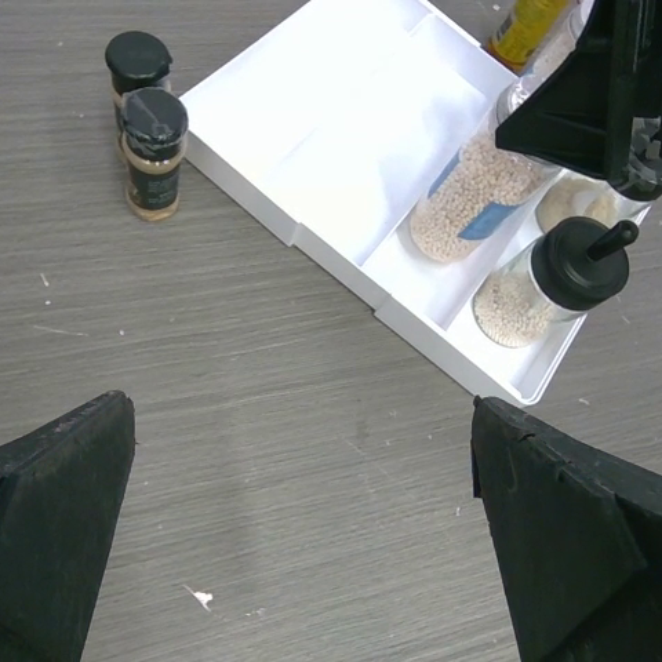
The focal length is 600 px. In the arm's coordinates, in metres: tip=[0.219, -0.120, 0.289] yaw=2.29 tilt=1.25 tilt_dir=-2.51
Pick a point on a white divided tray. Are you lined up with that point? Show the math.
White divided tray: pixel (334, 117)
Where the gripper would land, going straight down: (211, 505)
Offset right in the picture: about 0.088 m
Offset up in the picture: about 0.330 m
Picture right, in the arm's axes = (cos(yaw), sin(yaw)) = (cos(2.29), sin(2.29)) = (-0.659, 0.752)
Picture up, in the arm's axes = (-sin(yaw), cos(yaw)) = (-0.752, -0.659)
Move = offset right * picture right + offset up * picture up = 0.088 * (-0.659, 0.752) + 0.330 * (-0.752, -0.659) = (-0.306, -0.151) m
Target = tip + move = (0.219, -0.120) + (-0.306, -0.151) = (-0.087, -0.271) m
Length of the move = sqrt((-0.306)^2 + (-0.151)^2) = 0.341 m
Lined up (within 0.02 m)? 0.341 >= 0.02, so no
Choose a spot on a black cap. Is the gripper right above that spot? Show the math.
Black cap: pixel (577, 255)
Where the gripper would land, going straight down: (211, 505)
Offset right in the picture: about 0.220 m
Offset up in the picture: about 0.151 m
Picture right, in the arm's axes = (cos(yaw), sin(yaw)) = (cos(2.29), sin(2.29)) = (-0.659, 0.752)
Picture up, in the arm's axes = (-sin(yaw), cos(yaw)) = (-0.752, -0.659)
Move = offset right * picture right + offset up * picture up = 0.220 * (-0.659, 0.752) + 0.151 * (-0.752, -0.659) = (-0.259, 0.066) m
Target = tip + move = (0.219, -0.120) + (-0.259, 0.066) = (-0.040, -0.054) m
Length of the move = sqrt((-0.259)^2 + 0.066^2) = 0.267 m
Lined up (within 0.02 m)? 0.267 >= 0.02, so no
